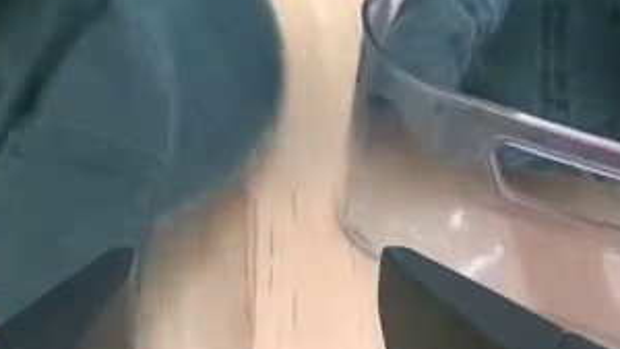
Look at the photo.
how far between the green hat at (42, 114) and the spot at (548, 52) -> 20.0 cm
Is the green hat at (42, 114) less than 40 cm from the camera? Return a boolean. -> true
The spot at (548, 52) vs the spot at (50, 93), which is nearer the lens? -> the spot at (50, 93)
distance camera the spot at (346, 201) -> 29.5 cm
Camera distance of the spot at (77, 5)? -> 22.1 cm
